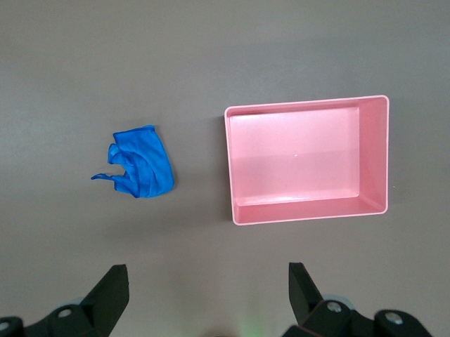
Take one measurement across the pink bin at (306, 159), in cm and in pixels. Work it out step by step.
True size: about 33.7 cm
Edges: (229, 166), (387, 154)
Apparent size = sqrt((387 - 229)^2 + (166 - 154)^2) = 158 px
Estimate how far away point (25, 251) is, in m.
0.68
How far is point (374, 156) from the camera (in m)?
0.59
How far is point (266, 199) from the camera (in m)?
0.66
